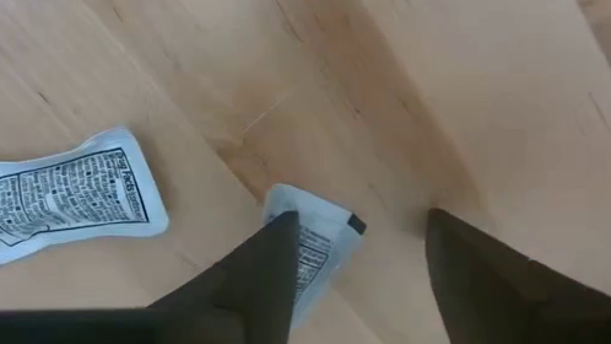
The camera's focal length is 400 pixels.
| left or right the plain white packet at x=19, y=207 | Left |
